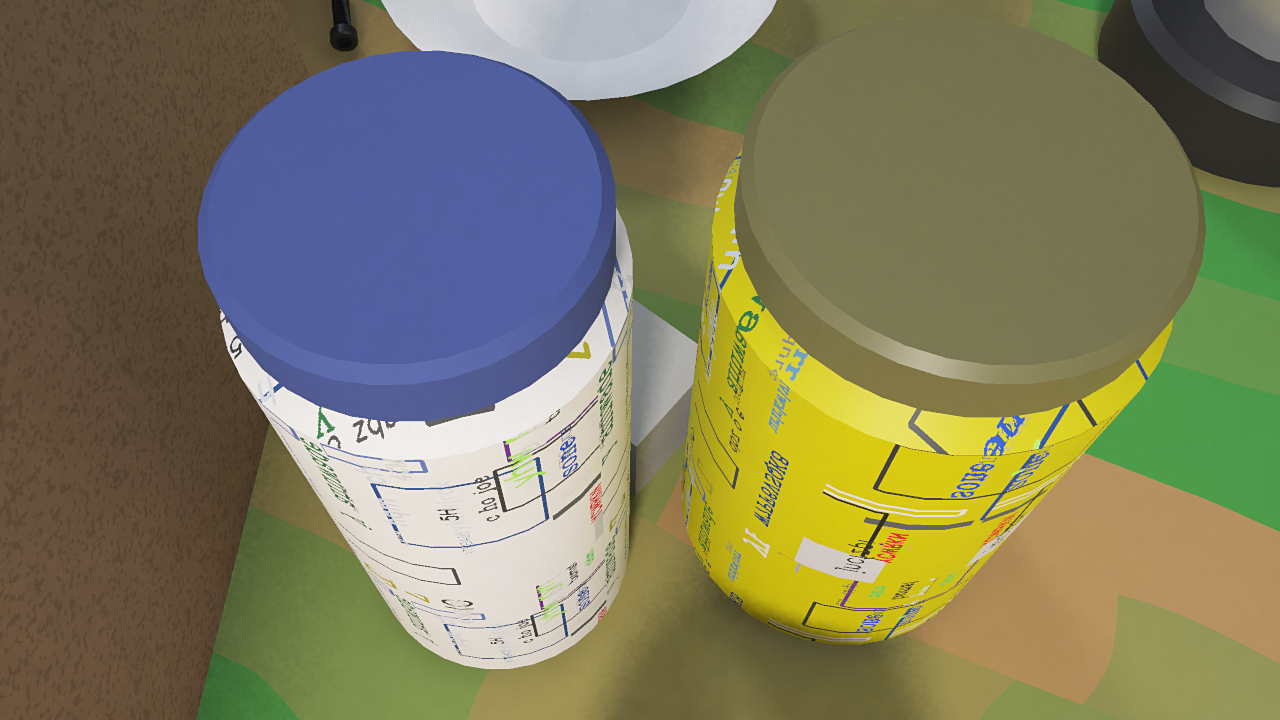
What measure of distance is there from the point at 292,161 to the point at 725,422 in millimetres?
95

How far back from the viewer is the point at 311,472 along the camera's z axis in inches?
7.04

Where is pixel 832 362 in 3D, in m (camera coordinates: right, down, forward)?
(0.030, 0.000, 0.168)

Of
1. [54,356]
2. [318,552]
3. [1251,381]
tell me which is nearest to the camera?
[54,356]

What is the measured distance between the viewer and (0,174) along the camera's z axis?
17.6cm

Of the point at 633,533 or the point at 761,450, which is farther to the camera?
the point at 633,533

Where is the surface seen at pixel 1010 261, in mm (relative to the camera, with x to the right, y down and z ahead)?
(56, -15, 165)

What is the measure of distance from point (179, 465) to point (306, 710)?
0.226ft

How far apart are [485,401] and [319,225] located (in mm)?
34

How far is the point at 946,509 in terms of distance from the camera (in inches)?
7.53

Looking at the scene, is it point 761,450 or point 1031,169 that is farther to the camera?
point 761,450

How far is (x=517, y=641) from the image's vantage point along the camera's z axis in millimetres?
247

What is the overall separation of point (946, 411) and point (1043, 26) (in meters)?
0.270

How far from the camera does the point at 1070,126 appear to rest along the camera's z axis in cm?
17.8

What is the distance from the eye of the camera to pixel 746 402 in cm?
19.5

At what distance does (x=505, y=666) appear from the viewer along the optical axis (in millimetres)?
265

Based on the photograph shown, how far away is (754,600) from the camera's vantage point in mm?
264

